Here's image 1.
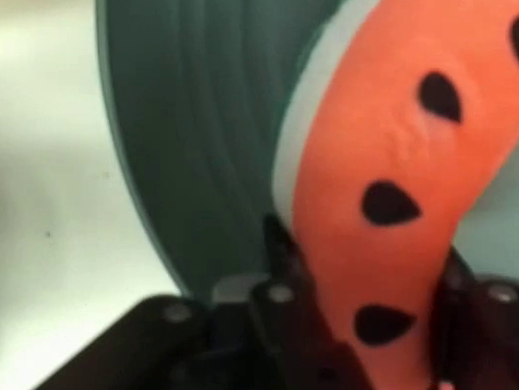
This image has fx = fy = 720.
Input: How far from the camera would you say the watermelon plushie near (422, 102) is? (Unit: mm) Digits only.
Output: 136
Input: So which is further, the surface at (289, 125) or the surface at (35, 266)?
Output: surface at (35, 266)
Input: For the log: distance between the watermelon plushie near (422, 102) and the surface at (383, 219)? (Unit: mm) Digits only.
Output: 23
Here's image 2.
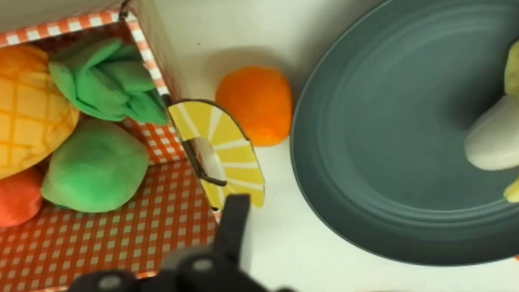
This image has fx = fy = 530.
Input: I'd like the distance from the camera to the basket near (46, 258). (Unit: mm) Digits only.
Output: 385
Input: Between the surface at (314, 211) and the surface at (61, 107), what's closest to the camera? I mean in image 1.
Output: surface at (314, 211)
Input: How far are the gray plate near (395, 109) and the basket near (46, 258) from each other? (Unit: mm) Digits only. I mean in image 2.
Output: 272
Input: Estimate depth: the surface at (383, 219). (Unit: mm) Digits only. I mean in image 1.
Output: 141
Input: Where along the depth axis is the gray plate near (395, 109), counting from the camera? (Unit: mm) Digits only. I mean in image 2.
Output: 385
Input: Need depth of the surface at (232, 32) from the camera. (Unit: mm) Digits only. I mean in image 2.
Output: 358
